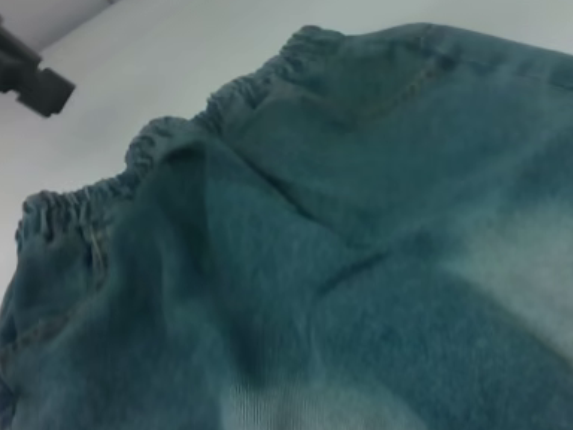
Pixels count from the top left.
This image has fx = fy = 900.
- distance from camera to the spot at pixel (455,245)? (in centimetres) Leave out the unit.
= 37.2
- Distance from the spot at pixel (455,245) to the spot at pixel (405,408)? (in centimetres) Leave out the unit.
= 8.1
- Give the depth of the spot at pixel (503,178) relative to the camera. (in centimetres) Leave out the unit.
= 39.4
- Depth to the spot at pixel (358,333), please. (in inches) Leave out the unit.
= 13.8
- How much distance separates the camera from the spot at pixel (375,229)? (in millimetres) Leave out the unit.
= 399
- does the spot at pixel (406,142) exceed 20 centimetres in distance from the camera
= yes
